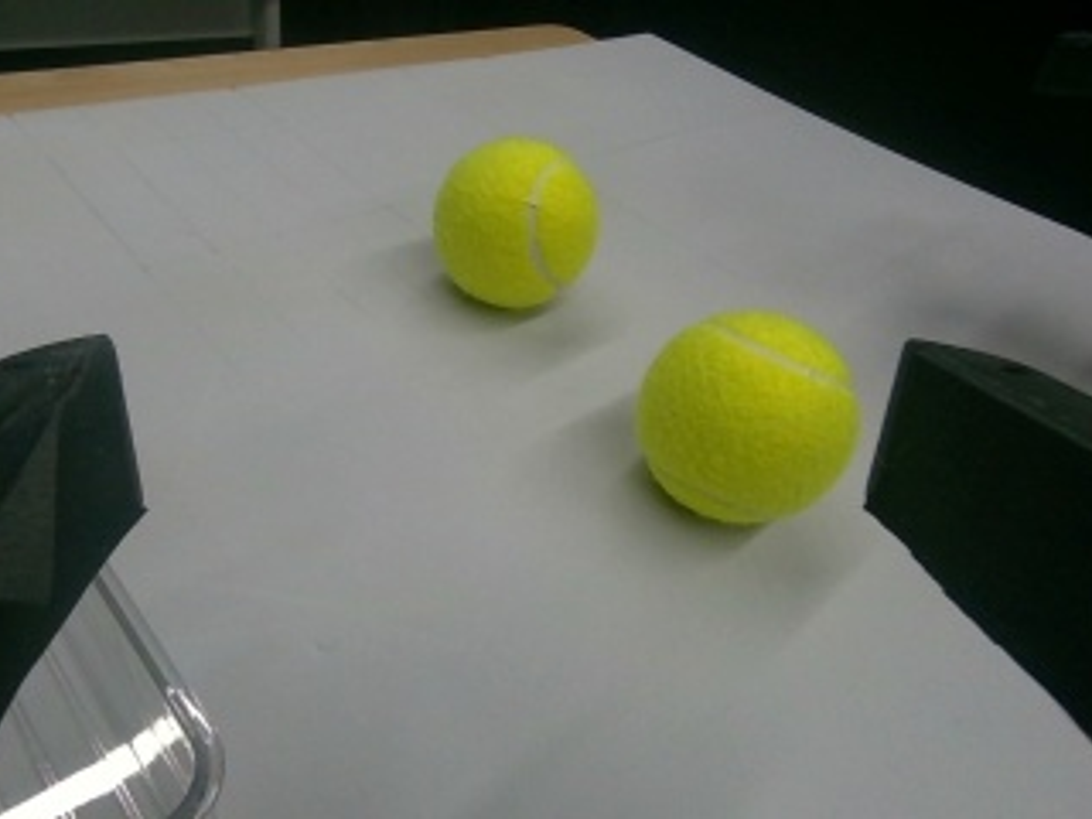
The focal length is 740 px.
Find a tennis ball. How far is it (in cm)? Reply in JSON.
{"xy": [745, 418], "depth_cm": 20.9}
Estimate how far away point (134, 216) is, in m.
0.320
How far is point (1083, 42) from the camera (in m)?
0.321
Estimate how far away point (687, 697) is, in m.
0.197
